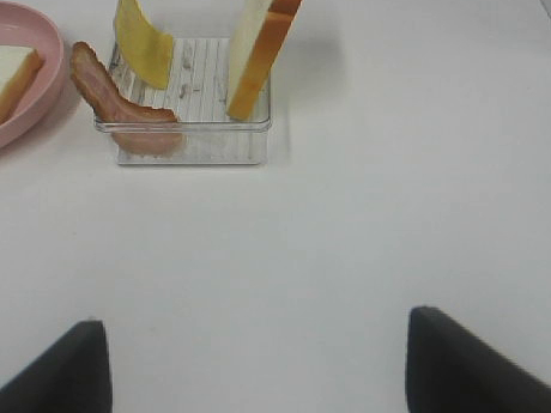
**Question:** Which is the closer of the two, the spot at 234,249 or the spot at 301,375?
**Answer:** spot at 301,375

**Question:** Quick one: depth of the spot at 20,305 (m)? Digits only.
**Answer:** 0.390

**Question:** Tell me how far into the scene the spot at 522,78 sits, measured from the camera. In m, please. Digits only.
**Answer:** 0.537

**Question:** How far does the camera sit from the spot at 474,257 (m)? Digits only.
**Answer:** 0.417

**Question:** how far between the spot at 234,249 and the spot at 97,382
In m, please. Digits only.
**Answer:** 0.311

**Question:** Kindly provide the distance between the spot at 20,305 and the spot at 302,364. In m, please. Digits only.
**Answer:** 0.188

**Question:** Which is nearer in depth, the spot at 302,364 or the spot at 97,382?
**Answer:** spot at 97,382

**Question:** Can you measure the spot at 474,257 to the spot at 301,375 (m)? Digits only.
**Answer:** 0.148

